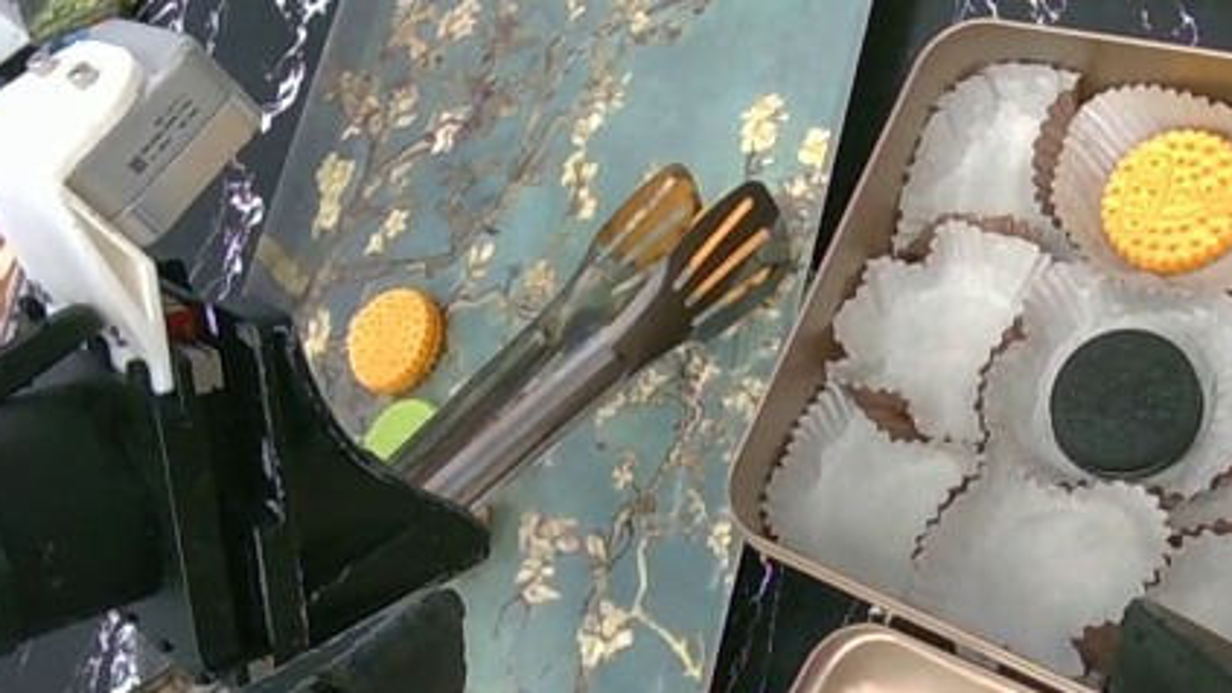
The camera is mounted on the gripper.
**Is the width of the black disc over 90 millimeters?**
no

**left or right: which way should the orange cookie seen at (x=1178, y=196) move to be centred horizontally in the shot?**
left

**With respect to the picture, does the black disc head down or up to reach the orange cookie?**
up

